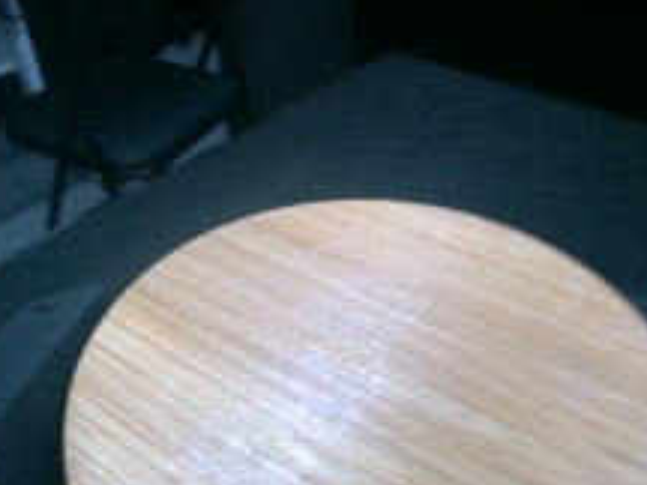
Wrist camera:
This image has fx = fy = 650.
Estimate the real-world distance between pixel <133, 456> and pixel <307, 276>.
3.2cm.
is the camera less than 10cm away from the round bamboo disc seen at <387, 420>
(yes/no)
Yes.
